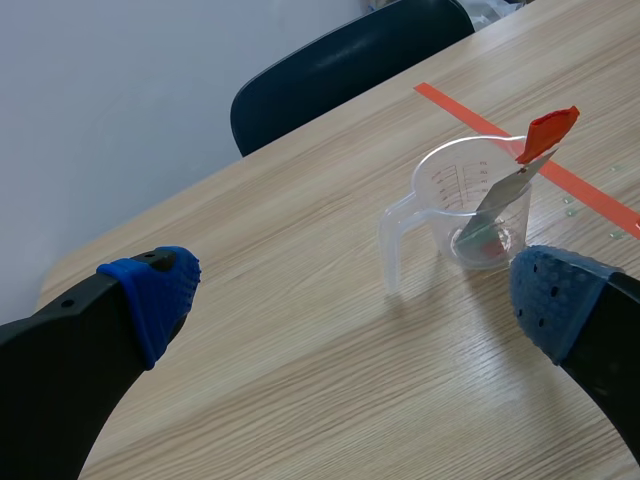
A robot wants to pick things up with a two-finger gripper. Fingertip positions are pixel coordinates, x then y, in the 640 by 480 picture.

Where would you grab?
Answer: [[514, 181], [574, 141]]

